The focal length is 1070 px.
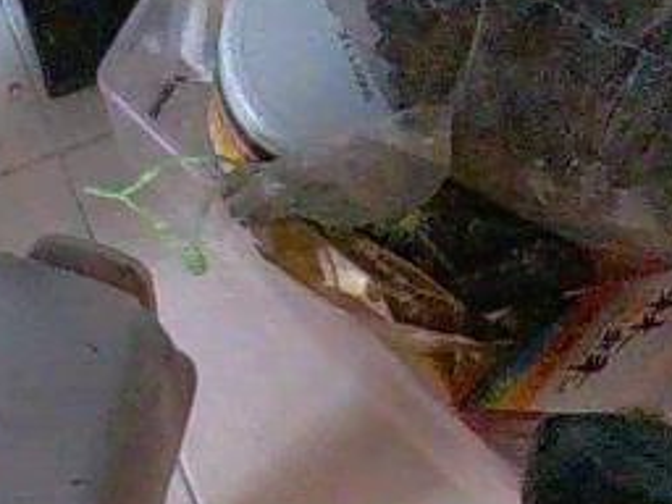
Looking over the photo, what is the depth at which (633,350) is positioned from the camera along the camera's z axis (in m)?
0.36

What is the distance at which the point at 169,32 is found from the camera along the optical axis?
1.754ft

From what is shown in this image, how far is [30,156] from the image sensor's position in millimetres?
547

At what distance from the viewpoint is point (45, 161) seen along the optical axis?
54.9cm

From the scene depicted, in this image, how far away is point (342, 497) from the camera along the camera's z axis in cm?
55.4

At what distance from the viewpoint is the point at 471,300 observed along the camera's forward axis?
0.44m

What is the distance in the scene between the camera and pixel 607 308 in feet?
1.28

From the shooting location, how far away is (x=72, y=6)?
53.4cm

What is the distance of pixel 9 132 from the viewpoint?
1.790 feet
